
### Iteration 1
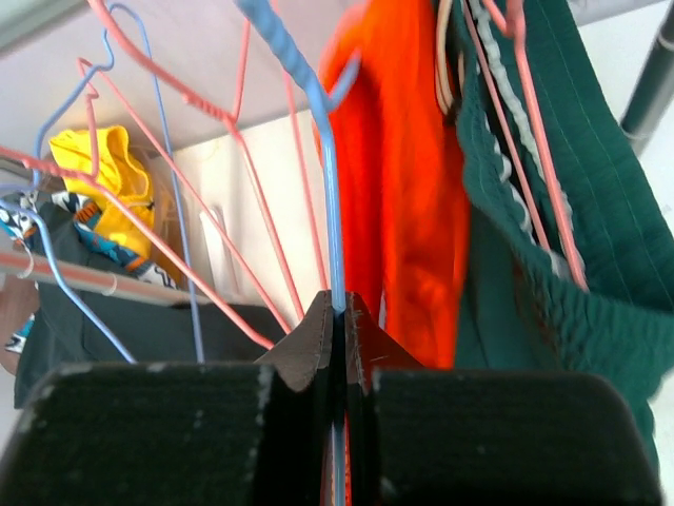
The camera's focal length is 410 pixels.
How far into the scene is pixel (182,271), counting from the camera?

62.7cm

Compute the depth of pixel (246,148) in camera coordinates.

74.0cm


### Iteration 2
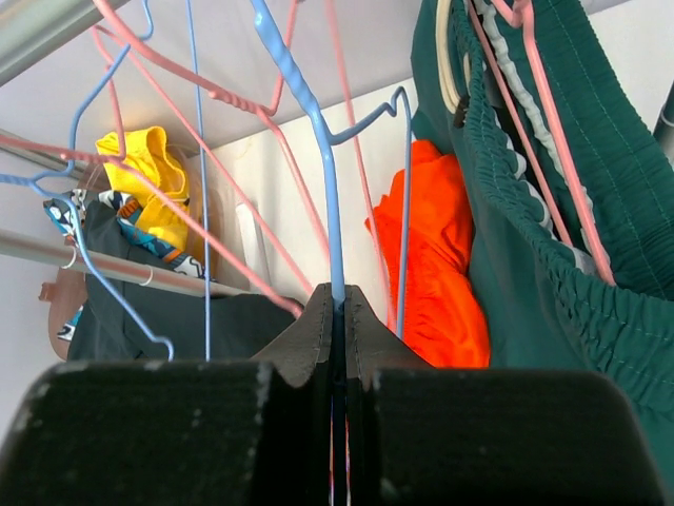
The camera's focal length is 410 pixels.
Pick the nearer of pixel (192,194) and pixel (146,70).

pixel (146,70)


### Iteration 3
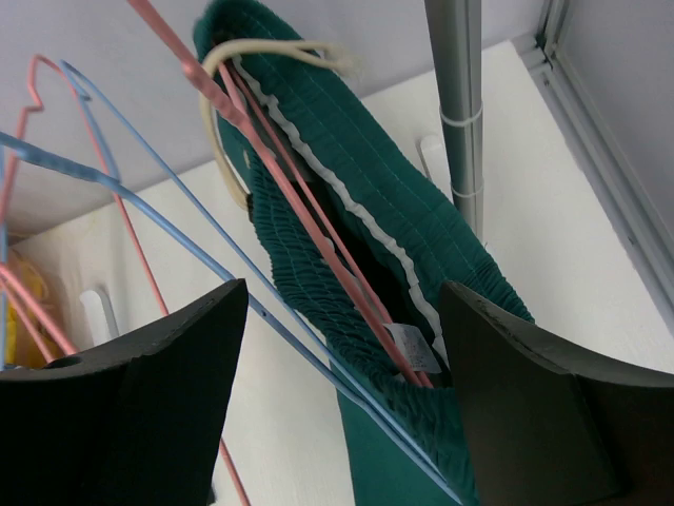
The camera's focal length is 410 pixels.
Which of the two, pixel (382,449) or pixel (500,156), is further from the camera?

pixel (500,156)


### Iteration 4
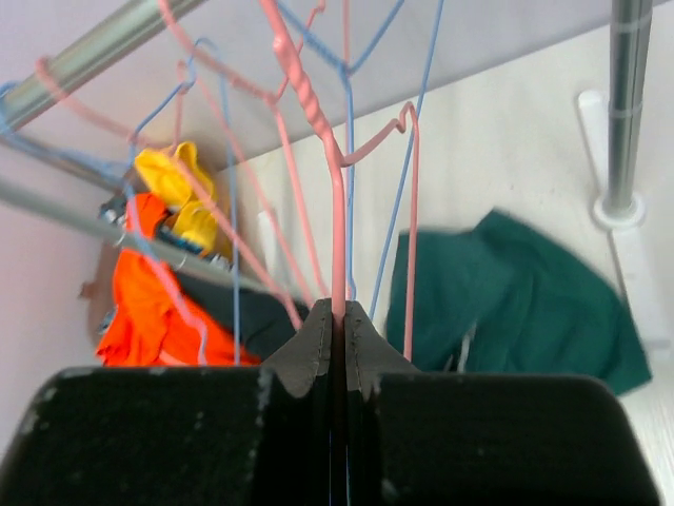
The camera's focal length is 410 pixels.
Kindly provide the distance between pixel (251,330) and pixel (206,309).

7.6cm

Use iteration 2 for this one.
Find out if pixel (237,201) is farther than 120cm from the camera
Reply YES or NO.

NO

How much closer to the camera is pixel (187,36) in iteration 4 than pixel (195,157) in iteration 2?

19.1cm

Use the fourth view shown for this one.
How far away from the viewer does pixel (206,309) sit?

62.0cm

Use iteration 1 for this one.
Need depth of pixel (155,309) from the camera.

53.8cm

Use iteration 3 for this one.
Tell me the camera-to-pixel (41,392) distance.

5.4cm

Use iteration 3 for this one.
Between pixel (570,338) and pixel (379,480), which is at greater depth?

pixel (570,338)

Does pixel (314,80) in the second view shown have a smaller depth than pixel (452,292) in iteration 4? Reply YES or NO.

NO

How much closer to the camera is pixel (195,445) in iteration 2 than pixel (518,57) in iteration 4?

64.2cm

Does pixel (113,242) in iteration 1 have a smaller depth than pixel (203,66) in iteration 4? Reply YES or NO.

YES

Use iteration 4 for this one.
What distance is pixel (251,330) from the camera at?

63.0cm

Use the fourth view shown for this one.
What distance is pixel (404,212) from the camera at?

69.2cm

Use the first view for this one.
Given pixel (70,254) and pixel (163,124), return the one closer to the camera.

pixel (70,254)

